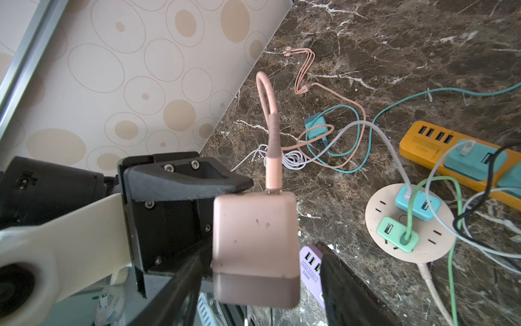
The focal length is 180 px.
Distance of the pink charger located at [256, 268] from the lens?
7.9 cm
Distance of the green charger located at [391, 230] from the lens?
22.7 cm
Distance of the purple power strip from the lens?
31.7 cm
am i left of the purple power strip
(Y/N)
Y
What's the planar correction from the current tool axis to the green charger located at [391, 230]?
16.6 cm right, 8.7 cm down
